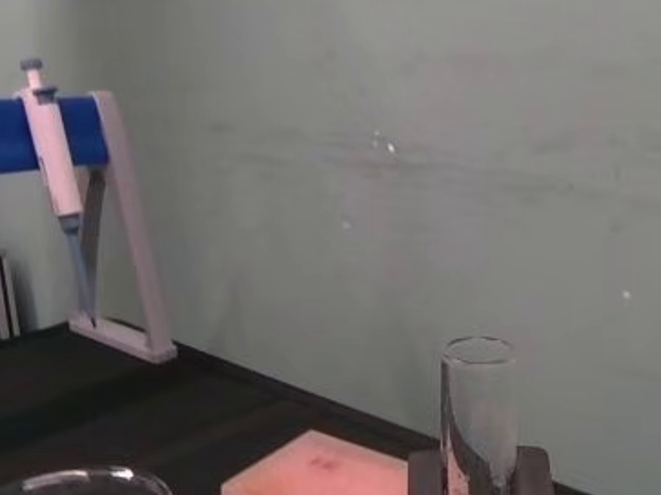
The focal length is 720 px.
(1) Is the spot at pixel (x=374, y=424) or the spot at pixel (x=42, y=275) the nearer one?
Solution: the spot at pixel (x=374, y=424)
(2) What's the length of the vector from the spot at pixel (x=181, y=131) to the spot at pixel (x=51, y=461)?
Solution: about 72.1 cm
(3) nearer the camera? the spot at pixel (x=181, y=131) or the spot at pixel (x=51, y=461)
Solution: the spot at pixel (x=51, y=461)
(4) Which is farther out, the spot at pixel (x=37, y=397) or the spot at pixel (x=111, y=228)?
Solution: the spot at pixel (x=111, y=228)
